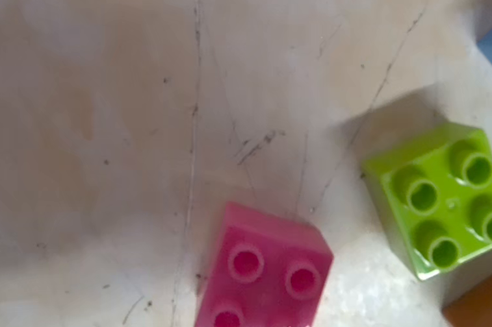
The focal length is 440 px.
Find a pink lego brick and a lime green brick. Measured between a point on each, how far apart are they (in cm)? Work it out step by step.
Pink lego brick: at (274, 257), depth: about 11.9 cm
Lime green brick: at (435, 181), depth: about 12.0 cm
Gap in the image plane: about 4.8 cm
Depth gap = 12.0 - 11.9 = 0.1 cm
Straight-line distance = sqrt(gap in the image plane^2 + depth gap^2) = sqrt(4.8^2 + 0.1^2) = 4.8 cm
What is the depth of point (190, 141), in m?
0.133
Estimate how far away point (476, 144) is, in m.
0.120
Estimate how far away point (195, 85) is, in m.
0.132
